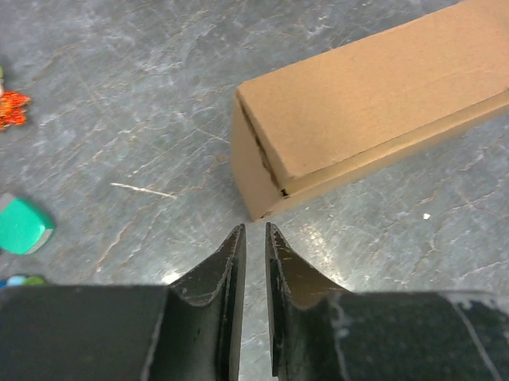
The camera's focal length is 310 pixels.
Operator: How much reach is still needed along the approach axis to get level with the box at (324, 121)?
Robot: About 42 mm
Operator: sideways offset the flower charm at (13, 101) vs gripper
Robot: Left: 248 mm
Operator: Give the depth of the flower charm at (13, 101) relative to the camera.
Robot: About 313 mm
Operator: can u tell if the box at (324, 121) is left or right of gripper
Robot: Right
